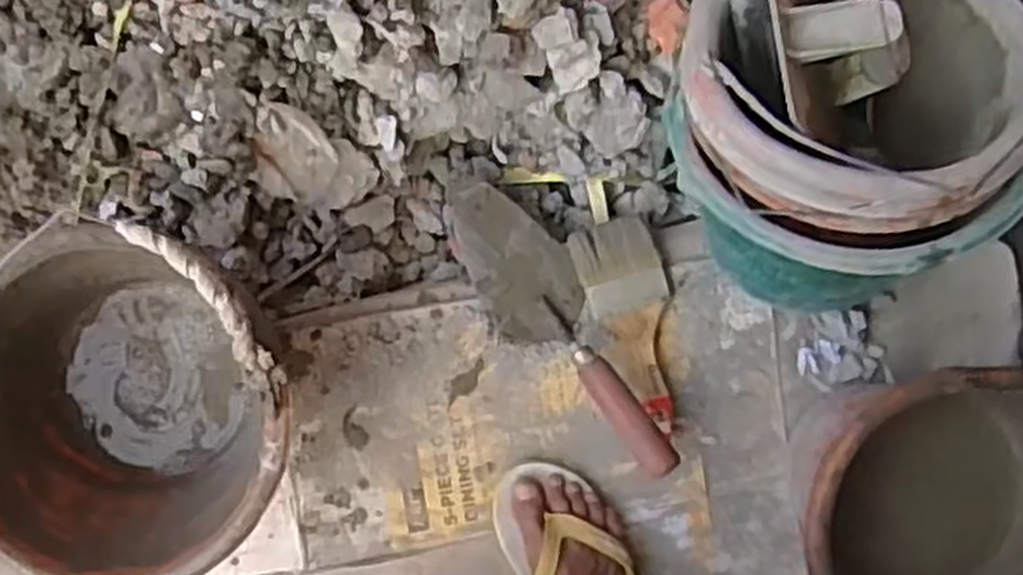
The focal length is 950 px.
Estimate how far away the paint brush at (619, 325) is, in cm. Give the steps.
Edges: (631, 216), (668, 436)
Physical size parallel to the image plane: about 20.1 cm
Size in the image = sqrt((668 - 631)^2 + (436 - 216)^2) = 223 px
Distance from the camera = focal length * physical size / size in the image = 950 * 20.1 / 223 = 85.6 cm
